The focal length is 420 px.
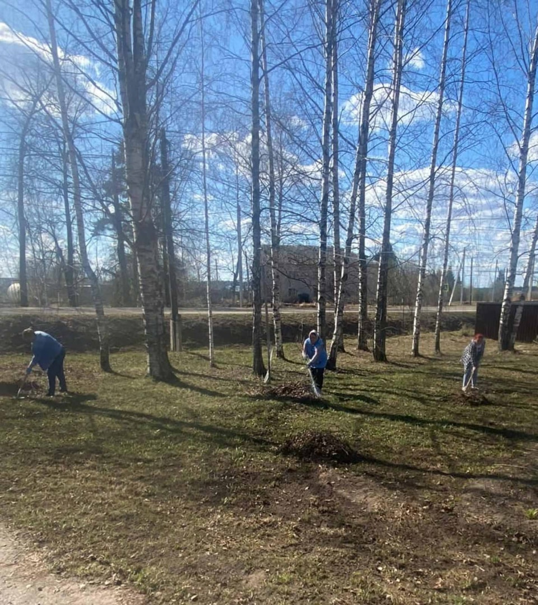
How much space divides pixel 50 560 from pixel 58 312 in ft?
61.5

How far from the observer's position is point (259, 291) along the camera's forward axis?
9641 mm

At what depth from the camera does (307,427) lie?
6.26m

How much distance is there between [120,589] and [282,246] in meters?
8.90

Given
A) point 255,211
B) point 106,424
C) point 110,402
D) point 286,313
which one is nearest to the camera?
point 106,424

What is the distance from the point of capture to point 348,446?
5.31 metres

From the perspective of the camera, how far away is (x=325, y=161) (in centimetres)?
1038

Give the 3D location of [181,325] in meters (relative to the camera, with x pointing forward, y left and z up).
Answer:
(17.97, 3.78, -1.00)

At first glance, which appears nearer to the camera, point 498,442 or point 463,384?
point 498,442

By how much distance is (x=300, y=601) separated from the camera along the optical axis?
8.53 feet

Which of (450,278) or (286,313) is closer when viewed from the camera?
(286,313)

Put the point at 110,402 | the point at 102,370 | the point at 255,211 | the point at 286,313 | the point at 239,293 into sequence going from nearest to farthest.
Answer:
the point at 110,402
the point at 255,211
the point at 102,370
the point at 286,313
the point at 239,293

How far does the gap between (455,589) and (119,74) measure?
32.2ft

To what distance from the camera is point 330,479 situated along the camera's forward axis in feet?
14.7

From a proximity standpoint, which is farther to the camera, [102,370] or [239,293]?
[239,293]

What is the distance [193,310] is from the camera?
27.9 metres

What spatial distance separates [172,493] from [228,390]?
188 inches

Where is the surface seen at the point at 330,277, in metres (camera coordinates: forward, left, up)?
(15.04, -2.21, 0.92)

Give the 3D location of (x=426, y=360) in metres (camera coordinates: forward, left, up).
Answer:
(14.46, -5.47, -2.01)

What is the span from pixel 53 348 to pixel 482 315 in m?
22.6

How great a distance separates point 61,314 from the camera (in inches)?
763

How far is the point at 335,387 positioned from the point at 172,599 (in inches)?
270

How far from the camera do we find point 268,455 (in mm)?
5160
